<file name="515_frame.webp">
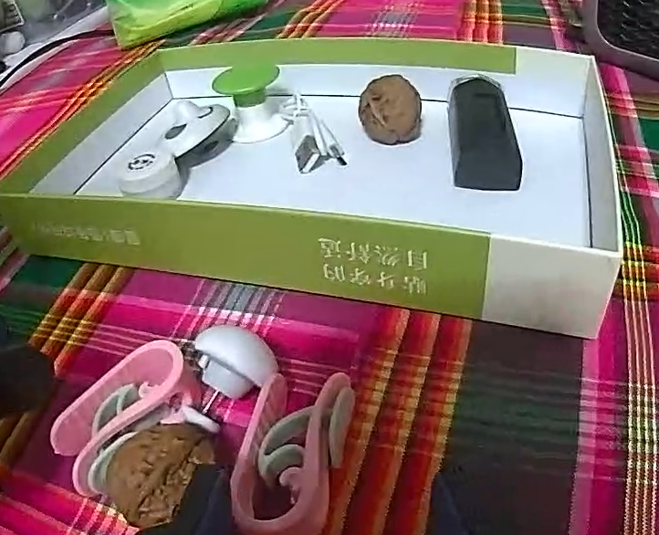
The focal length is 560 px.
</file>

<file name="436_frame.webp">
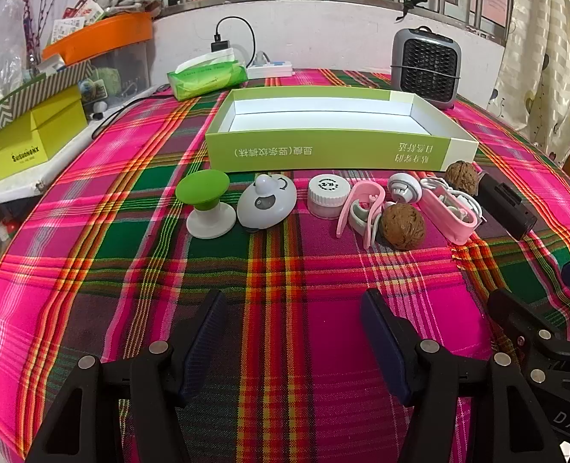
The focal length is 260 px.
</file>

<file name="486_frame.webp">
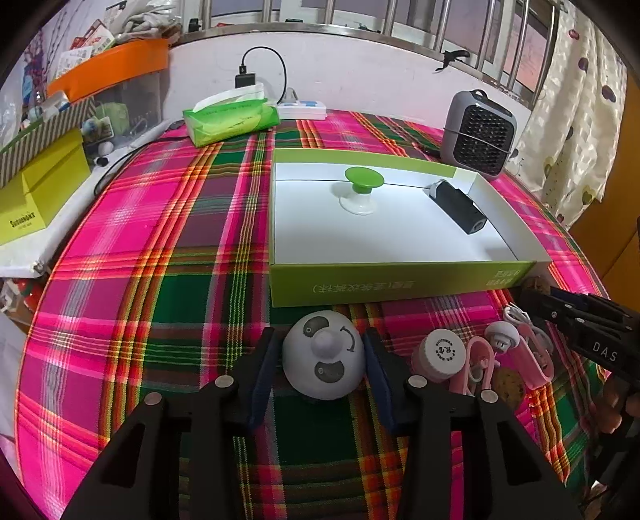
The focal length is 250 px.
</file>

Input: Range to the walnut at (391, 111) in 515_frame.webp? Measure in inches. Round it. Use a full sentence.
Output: The walnut at (391, 111) in 515_frame.webp lies at roughly 9 inches from the camera.
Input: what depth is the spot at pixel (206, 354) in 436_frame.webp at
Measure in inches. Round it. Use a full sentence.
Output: The spot at pixel (206, 354) in 436_frame.webp is at a depth of 3 inches.
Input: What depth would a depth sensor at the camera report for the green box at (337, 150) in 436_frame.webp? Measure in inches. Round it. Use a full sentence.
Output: The green box at (337, 150) in 436_frame.webp sits 8 inches from the camera.
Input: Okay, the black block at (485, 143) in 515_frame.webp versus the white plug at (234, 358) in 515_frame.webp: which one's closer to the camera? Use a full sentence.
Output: Of the black block at (485, 143) in 515_frame.webp and the white plug at (234, 358) in 515_frame.webp, the lower depth value goes to the white plug.
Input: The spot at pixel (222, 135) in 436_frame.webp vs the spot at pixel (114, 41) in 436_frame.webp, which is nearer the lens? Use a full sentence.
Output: Of the spot at pixel (222, 135) in 436_frame.webp and the spot at pixel (114, 41) in 436_frame.webp, the one in front from the camera's view is the spot at pixel (222, 135) in 436_frame.webp.
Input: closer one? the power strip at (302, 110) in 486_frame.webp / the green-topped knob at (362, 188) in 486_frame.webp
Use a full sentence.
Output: Of the power strip at (302, 110) in 486_frame.webp and the green-topped knob at (362, 188) in 486_frame.webp, the one in front from the camera's view is the green-topped knob.
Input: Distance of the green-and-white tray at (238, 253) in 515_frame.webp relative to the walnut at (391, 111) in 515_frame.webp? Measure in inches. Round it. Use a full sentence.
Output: A string stretched from the walnut at (391, 111) in 515_frame.webp to the green-and-white tray at (238, 253) in 515_frame.webp would measure 4 inches.
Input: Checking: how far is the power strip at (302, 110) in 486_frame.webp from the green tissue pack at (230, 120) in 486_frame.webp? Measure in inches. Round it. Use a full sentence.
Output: The 3D distance between the power strip at (302, 110) in 486_frame.webp and the green tissue pack at (230, 120) in 486_frame.webp comes to 6 inches.
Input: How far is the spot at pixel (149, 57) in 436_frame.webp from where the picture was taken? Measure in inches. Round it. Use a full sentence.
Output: Relative to the camera, the spot at pixel (149, 57) in 436_frame.webp sits at a depth of 21 inches.
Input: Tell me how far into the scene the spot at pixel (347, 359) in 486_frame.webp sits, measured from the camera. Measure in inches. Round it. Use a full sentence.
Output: The range from the camera to the spot at pixel (347, 359) in 486_frame.webp is 4 inches.
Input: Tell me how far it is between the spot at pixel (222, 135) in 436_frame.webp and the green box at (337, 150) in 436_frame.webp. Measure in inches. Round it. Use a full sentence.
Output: A straight line from the spot at pixel (222, 135) in 436_frame.webp to the green box at (337, 150) in 436_frame.webp would be 3 inches long.
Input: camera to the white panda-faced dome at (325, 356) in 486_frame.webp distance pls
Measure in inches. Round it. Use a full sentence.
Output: Looking through the camera, the white panda-faced dome at (325, 356) in 486_frame.webp is about 4 inches away.
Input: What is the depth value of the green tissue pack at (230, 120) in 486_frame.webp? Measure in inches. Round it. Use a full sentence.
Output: The distance between the lens and the green tissue pack at (230, 120) in 486_frame.webp is 11 inches.
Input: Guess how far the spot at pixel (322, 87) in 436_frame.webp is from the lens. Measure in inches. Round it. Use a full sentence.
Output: The depth of the spot at pixel (322, 87) in 436_frame.webp is 11 inches.
